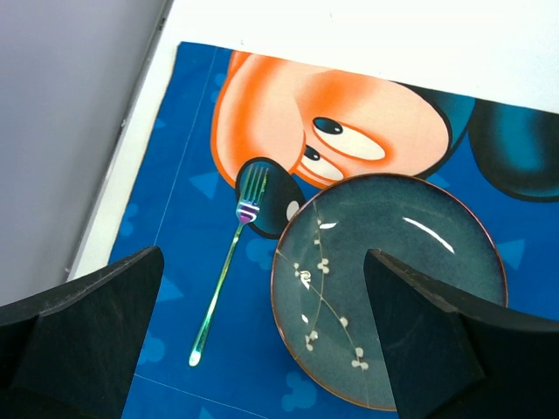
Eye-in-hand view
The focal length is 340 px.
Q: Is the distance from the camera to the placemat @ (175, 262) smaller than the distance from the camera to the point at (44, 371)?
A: no
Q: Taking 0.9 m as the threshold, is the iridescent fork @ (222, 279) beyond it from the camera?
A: no
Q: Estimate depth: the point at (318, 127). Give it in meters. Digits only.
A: 0.369
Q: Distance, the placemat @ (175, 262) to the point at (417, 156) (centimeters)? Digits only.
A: 27.4
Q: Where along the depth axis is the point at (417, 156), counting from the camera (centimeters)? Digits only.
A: 35.4
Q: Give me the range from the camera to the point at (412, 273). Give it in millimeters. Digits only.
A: 108
